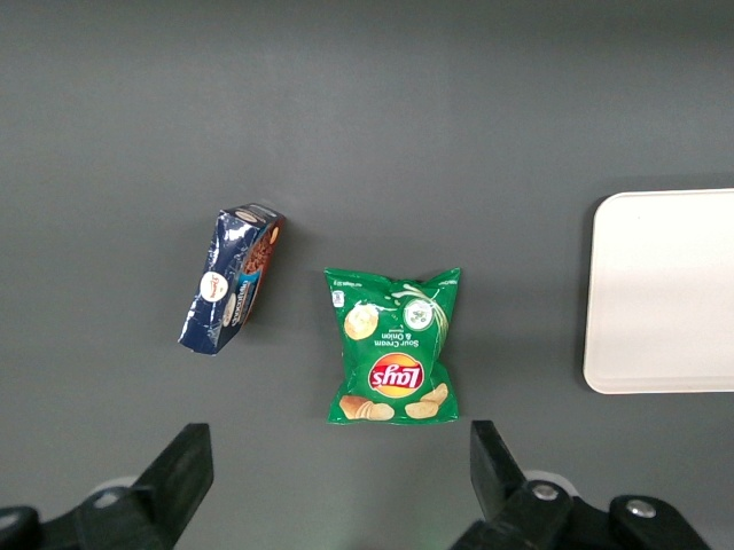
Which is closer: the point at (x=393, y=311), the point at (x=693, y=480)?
the point at (x=393, y=311)
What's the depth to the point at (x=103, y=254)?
I'd say 55.0 cm.
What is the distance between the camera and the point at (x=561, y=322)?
56.8 cm, roughly.
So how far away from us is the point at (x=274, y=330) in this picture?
Approximately 57.6 cm.
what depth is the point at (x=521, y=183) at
About 52.9 cm from the camera.
